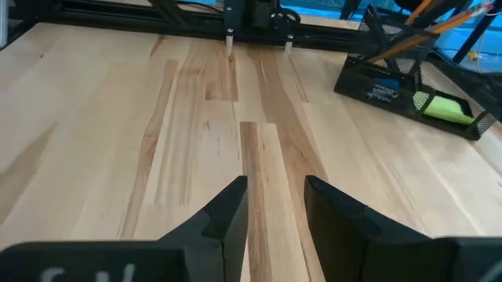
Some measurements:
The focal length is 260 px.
**Question:** Estimate how much forward motion is left before the fingertips draw even with the organizer near x=412, y=89. Round it.
**Answer:** 27 cm

**Question:** Is the organizer near x=412, y=89 on the gripper's right or left side?
**Answer:** right

